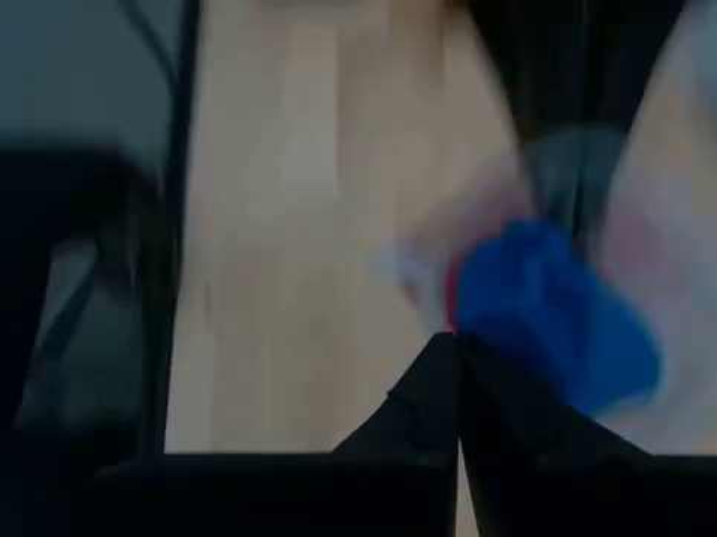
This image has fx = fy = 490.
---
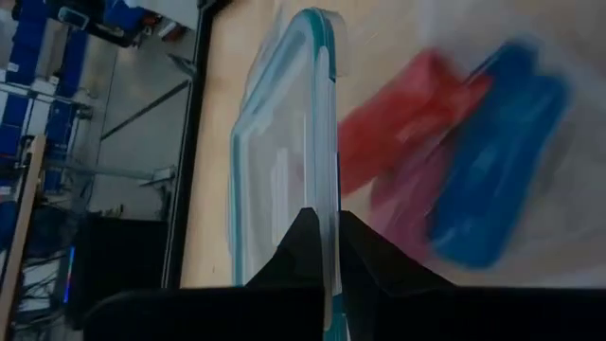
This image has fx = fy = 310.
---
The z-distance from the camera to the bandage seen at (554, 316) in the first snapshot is 0.10 m.
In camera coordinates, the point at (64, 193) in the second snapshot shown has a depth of 2.52 m.
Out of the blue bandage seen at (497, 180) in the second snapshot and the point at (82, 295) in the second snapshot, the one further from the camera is the point at (82, 295) in the second snapshot.
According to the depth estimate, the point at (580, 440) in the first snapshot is 0.06 m from the camera.
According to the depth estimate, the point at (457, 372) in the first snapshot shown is 0.08 m from the camera.
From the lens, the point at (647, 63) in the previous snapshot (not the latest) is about 0.11 m away.
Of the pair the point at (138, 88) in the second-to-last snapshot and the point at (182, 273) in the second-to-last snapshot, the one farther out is the point at (138, 88) in the second-to-last snapshot.
